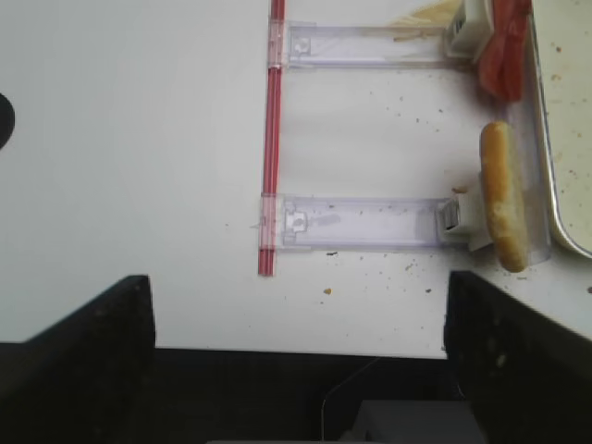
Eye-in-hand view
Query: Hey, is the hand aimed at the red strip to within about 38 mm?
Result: Yep.
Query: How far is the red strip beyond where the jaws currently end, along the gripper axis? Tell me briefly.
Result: 218 mm along the approach axis.
